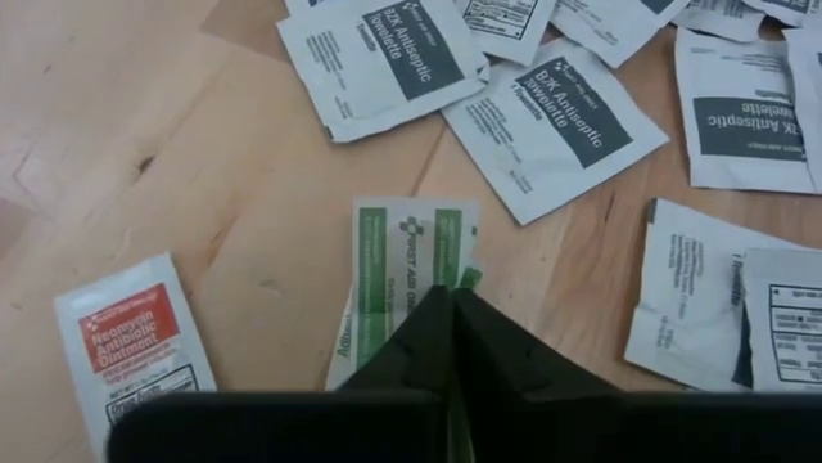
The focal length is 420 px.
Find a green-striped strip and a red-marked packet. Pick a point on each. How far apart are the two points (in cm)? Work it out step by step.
Green-striped strip: pixel (373, 335), depth ≈ 10.8 cm
Red-marked packet: pixel (135, 354), depth ≈ 10.7 cm
Offset in the image plane ≈ 6.2 cm
Depth offset = 10.8 - 10.7 = 0.1 cm
Straight-line distance = √(offset in the image plane² + depth offset²) = √(6.2² + 0.1²) = 6.2 cm
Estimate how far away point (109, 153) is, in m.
0.12
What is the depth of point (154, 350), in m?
0.11
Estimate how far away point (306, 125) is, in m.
0.12
